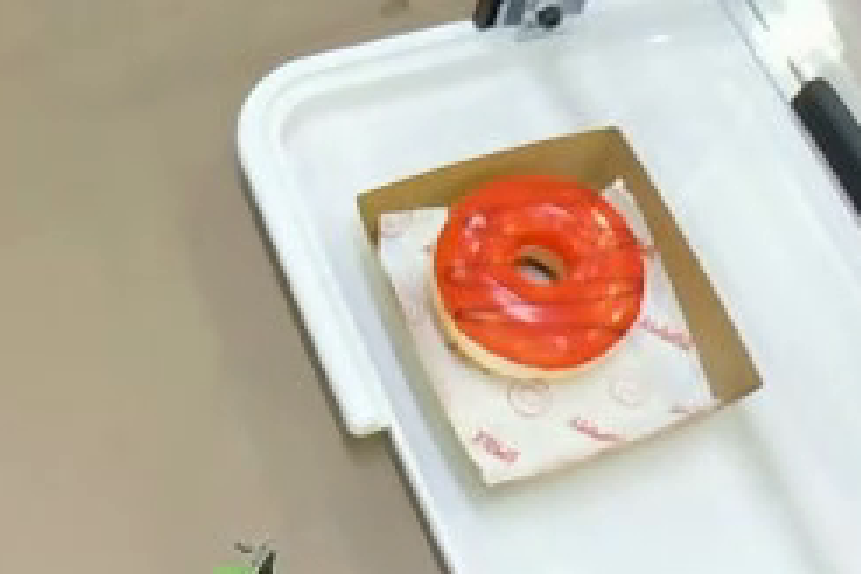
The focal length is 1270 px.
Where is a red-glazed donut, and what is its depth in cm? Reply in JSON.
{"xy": [540, 267], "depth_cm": 53.3}
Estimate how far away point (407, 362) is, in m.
0.51
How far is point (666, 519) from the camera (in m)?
0.51
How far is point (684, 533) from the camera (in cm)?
51.1
